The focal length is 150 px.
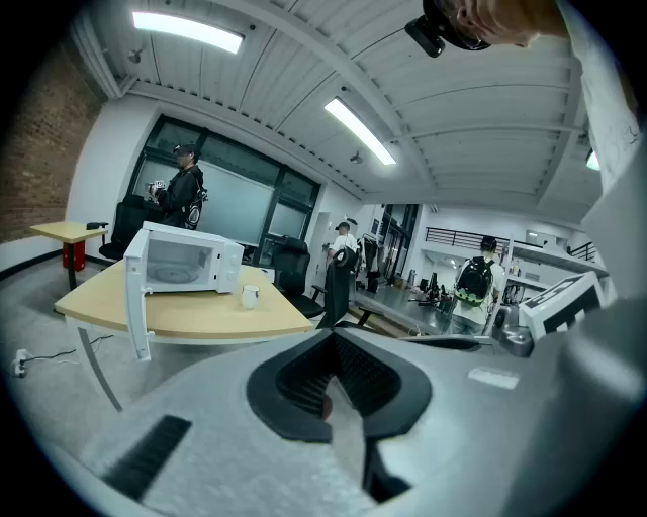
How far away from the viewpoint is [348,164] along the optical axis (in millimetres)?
2816

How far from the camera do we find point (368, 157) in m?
2.40

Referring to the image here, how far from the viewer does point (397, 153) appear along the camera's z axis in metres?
2.06

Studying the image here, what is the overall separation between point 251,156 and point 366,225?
335.2cm

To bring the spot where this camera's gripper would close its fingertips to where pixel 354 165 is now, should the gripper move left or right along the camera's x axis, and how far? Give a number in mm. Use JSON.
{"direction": "right", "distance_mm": 543}

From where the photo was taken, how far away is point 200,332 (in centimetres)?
36.9

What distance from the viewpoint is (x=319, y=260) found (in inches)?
117.83

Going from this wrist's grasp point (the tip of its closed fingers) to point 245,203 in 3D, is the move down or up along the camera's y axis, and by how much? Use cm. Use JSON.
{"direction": "up", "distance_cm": 107.4}

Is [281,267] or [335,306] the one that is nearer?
[335,306]

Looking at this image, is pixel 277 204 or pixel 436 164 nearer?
pixel 436 164

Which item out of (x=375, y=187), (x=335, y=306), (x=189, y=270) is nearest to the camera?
(x=189, y=270)

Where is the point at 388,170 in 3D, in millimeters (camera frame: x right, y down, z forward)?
(1184, -1683, 2590)

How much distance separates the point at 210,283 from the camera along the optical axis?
615 mm

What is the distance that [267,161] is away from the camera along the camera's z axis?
8.756ft

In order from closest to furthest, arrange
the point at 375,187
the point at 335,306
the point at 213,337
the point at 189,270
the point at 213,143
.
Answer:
the point at 213,337 → the point at 189,270 → the point at 335,306 → the point at 213,143 → the point at 375,187

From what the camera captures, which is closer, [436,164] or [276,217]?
[436,164]

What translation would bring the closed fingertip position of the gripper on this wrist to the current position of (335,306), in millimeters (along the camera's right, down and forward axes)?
(49, 297, 945)

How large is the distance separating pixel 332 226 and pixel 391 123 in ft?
6.56

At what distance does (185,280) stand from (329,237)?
2610 millimetres

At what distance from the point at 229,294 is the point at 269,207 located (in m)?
2.59

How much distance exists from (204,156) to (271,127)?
51.12 inches

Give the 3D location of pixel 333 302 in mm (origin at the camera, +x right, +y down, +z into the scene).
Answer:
(42, 315, 1035)

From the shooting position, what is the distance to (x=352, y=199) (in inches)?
148.51

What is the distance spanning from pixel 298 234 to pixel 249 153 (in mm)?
1991

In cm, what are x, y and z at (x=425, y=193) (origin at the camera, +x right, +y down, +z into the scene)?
(195.6, -128.3, 261.7)

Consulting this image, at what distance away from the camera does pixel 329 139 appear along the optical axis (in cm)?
221.8

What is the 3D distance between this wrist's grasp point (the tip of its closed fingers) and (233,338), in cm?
51.9
